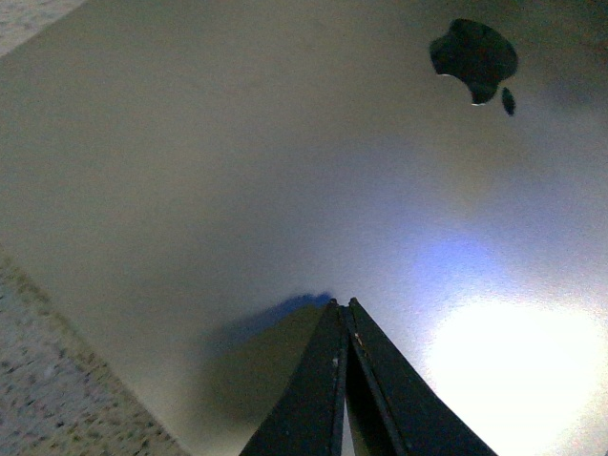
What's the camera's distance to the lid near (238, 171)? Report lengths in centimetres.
Approx. 11.3 centimeters

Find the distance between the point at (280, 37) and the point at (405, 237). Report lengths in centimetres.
Approx. 7.7 centimeters

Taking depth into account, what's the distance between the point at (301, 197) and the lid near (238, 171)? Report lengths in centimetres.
Approx. 2.0 centimeters

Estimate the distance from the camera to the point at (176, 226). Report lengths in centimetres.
Approx. 10.8 centimeters

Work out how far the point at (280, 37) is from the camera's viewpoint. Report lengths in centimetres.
Approx. 12.6 centimeters

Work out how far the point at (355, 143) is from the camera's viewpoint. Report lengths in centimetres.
Approx. 11.8 centimeters

